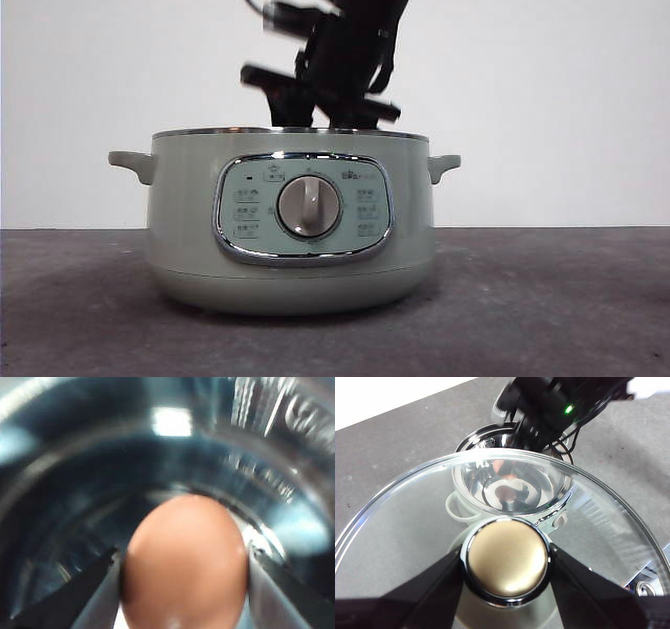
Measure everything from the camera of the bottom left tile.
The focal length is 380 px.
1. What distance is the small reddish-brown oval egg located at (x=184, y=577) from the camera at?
Roughly 114 mm.
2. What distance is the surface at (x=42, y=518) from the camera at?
Roughly 186 mm.
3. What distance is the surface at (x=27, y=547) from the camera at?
Roughly 186 mm.
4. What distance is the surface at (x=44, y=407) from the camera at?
Roughly 163 mm.
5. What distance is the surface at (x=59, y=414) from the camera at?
Roughly 167 mm.
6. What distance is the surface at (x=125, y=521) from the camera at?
Roughly 193 mm.
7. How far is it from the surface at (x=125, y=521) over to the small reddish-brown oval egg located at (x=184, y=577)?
Roughly 84 mm.
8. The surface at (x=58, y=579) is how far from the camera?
Roughly 188 mm.
